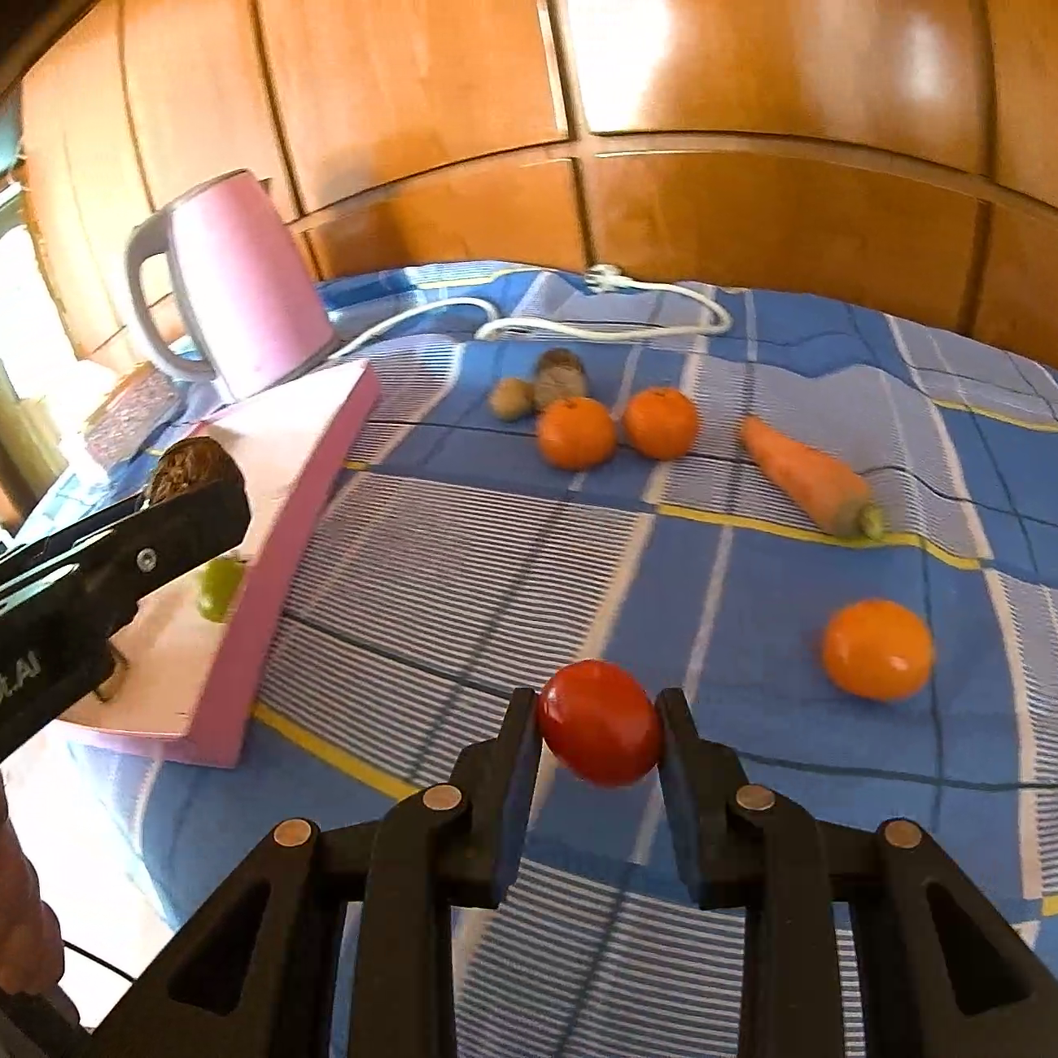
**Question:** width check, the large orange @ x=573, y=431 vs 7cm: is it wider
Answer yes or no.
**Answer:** no

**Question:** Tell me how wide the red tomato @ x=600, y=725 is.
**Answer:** approximately 2.9cm

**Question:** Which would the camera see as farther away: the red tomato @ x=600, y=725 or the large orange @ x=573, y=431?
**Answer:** the large orange

